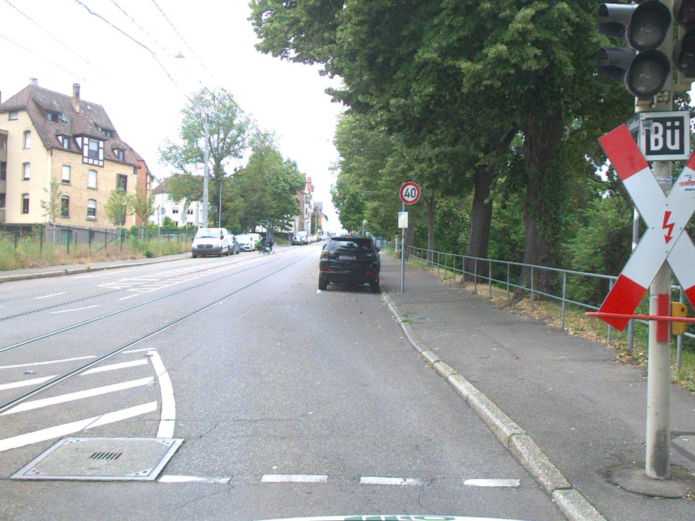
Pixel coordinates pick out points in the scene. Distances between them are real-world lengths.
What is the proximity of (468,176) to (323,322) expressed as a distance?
457 inches

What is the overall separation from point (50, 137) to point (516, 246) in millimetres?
47043

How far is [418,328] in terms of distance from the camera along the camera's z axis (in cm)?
1172

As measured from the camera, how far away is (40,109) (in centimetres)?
7205

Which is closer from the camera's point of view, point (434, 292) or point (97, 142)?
point (434, 292)

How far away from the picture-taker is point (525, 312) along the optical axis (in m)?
13.5

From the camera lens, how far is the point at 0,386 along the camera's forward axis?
23.1 ft

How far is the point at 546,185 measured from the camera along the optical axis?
560 inches

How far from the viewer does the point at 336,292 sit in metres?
19.8

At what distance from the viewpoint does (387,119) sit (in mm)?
11846

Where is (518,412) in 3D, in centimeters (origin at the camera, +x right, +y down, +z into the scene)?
(141, 120, 576)

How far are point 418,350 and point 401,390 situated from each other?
2.59 m

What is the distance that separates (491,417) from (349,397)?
4.64 ft

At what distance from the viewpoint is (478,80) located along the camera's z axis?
10.3m

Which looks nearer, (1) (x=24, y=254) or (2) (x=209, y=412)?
(2) (x=209, y=412)

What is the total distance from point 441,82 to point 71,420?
24.7ft

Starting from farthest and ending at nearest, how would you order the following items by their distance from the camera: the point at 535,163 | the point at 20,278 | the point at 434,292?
the point at 20,278 → the point at 434,292 → the point at 535,163

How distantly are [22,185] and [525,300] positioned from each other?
67.3 meters

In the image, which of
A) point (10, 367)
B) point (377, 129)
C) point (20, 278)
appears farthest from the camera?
point (20, 278)

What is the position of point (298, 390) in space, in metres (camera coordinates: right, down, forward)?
(-0.49, 1.25, 7.09)

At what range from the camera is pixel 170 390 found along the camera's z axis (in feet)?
22.7

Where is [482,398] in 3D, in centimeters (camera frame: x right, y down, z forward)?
(125, 121, 647)

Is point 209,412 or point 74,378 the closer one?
point 209,412
